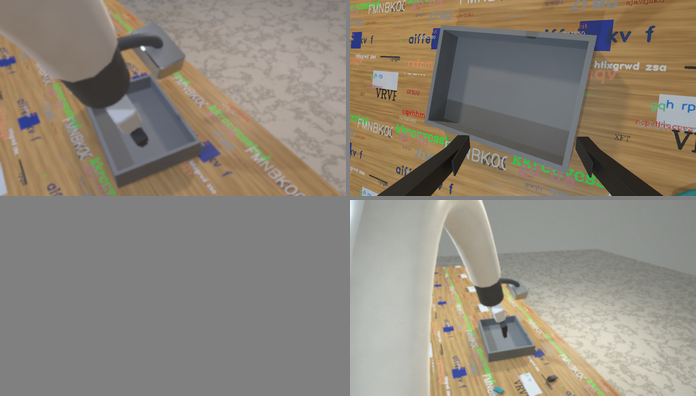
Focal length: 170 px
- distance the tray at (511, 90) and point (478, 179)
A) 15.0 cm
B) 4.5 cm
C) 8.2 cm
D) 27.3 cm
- A
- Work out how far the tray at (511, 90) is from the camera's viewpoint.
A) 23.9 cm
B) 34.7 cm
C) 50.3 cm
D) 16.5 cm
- A
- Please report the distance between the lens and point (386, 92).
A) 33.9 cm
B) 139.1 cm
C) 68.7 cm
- A
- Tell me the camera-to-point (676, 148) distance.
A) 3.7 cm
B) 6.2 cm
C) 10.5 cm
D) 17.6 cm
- D
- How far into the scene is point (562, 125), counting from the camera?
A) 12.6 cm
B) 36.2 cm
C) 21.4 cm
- C
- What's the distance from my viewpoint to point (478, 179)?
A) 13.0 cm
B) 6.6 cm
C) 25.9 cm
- C
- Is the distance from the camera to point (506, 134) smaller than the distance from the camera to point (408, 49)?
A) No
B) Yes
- B
